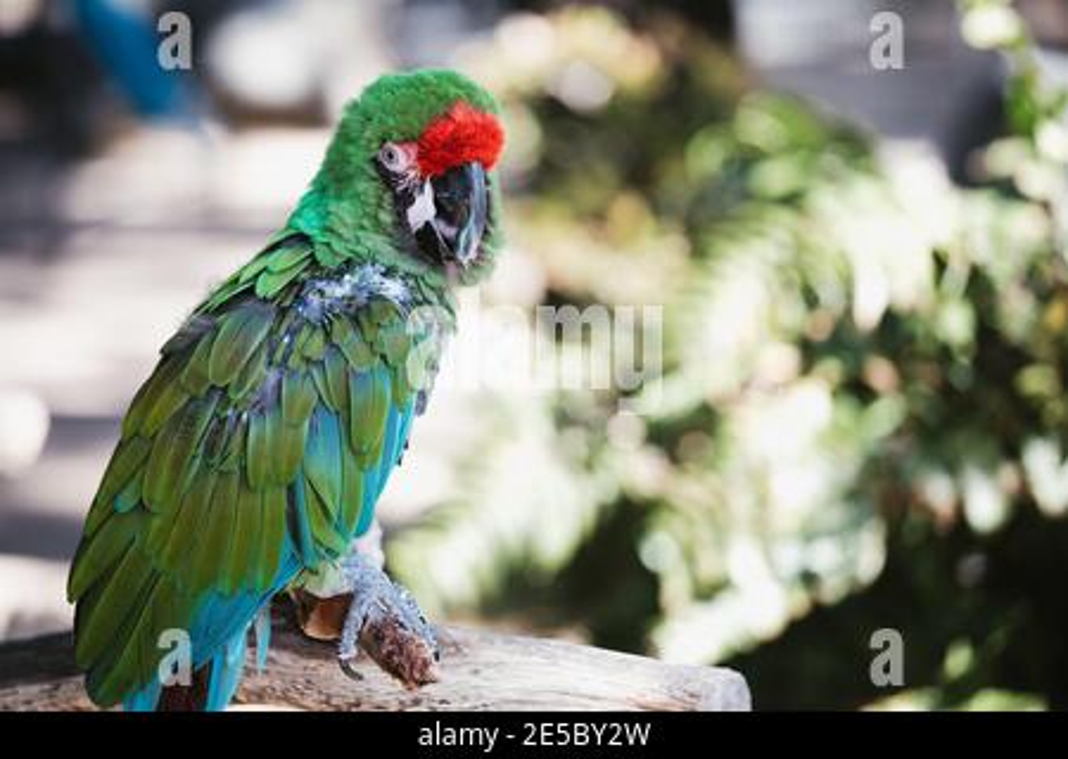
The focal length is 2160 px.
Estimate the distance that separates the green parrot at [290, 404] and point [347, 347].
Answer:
0.05 metres
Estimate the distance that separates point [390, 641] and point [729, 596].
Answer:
0.44 metres
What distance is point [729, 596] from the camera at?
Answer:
1.63 metres
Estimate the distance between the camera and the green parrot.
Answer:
1.21 metres
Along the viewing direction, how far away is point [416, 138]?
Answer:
1.20 metres
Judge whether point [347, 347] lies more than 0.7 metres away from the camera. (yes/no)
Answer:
Yes
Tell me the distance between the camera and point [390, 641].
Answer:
1.25 metres
